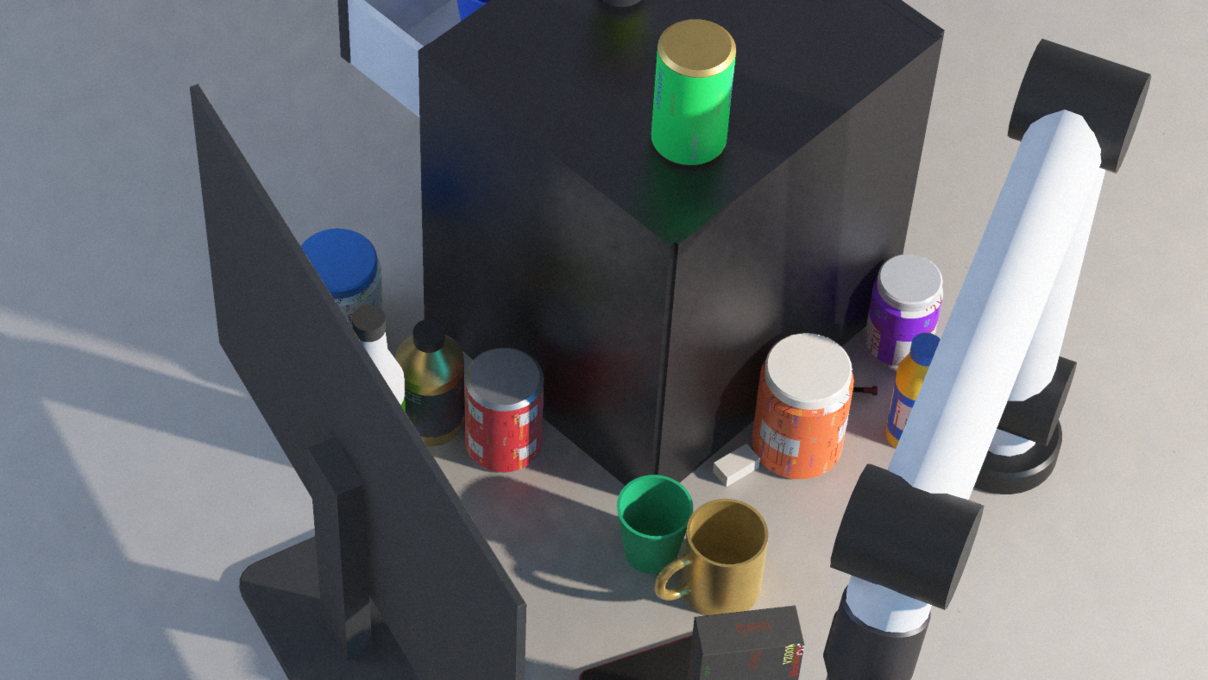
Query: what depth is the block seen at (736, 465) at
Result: approx. 2.82 meters
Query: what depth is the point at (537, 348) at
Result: approx. 2.78 meters
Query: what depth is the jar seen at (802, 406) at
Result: approx. 2.73 meters
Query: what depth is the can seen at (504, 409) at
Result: approx. 2.73 meters
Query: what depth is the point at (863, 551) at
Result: approx. 2.22 meters
